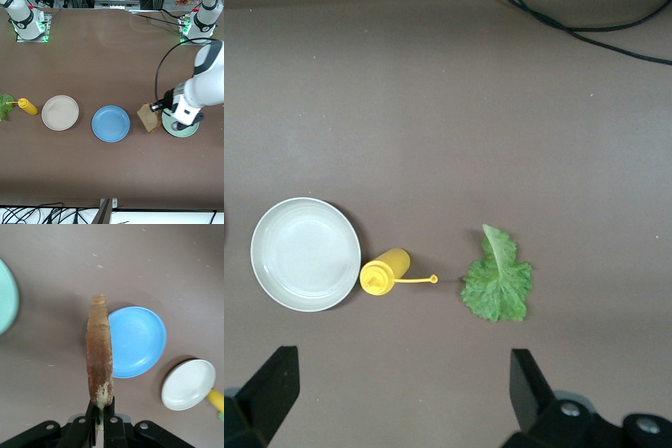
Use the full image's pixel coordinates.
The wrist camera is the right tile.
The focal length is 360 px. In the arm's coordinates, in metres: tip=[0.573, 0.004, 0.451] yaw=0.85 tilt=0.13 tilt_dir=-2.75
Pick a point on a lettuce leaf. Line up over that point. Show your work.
Lettuce leaf: at (497, 279)
Where the gripper would land: (453, 244)
Offset right in the image ≈ 0.073 m
Offset up in the image ≈ -0.056 m
Image right, in the arm's axes = (cos(yaw), sin(yaw)) = (cos(0.85), sin(0.85)) = (0.660, 0.751)
Image up, in the arm's axes = (-sin(yaw), cos(yaw)) = (-0.751, 0.660)
Move = offset right * image right + offset up * image up = 0.073 * (0.660, 0.751) + (-0.056) * (-0.751, 0.660) = (0.090, 0.018) m
New position = tip + move = (0.573, 0.004) + (0.090, 0.018) = (0.663, 0.022) m
Distance to move = sqrt(0.090^2 + 0.018^2) = 0.092 m
Lined up to begin with (within 0.02 m)? 0.092 >= 0.02, so no
